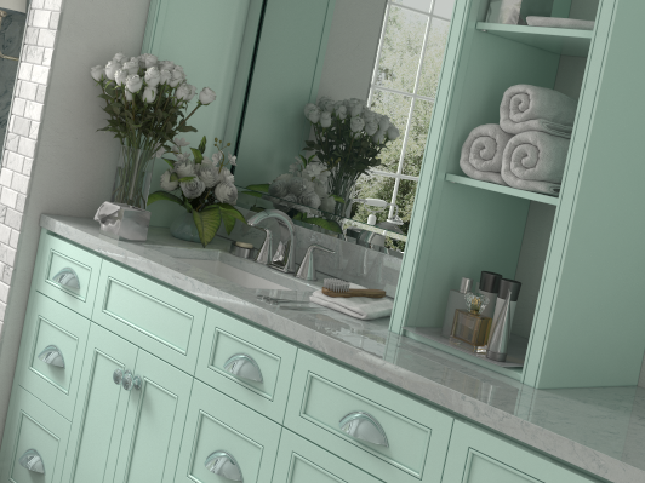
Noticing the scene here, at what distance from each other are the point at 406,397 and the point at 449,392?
13cm

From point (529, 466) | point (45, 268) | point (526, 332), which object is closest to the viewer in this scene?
point (529, 466)

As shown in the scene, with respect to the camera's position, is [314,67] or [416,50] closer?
[416,50]

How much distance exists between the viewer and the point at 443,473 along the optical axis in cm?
245

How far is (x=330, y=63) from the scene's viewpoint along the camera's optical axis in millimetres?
3854

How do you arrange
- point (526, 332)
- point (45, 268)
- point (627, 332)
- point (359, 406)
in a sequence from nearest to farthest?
point (359, 406) < point (627, 332) < point (526, 332) < point (45, 268)

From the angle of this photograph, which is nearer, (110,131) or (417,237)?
(417,237)

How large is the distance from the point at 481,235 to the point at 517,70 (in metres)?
0.48

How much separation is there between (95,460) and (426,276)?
4.26 feet

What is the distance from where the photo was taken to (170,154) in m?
4.10

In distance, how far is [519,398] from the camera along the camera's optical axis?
8.13 feet

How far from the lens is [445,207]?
9.68ft

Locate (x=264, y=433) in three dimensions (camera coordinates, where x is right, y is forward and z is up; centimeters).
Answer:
(-15, 289, -51)

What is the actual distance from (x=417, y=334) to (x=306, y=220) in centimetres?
106

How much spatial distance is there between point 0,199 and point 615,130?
2.32 meters

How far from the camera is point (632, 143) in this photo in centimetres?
267

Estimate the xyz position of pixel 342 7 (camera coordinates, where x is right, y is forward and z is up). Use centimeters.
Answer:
(7, 383, 84)

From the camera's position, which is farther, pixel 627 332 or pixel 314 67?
pixel 314 67

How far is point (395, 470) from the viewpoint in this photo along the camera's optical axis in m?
2.55

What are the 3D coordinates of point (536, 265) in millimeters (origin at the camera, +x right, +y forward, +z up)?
(618, 3170, -68)

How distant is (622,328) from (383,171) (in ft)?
3.57

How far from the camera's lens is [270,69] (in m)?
4.09

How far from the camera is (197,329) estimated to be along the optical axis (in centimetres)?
314
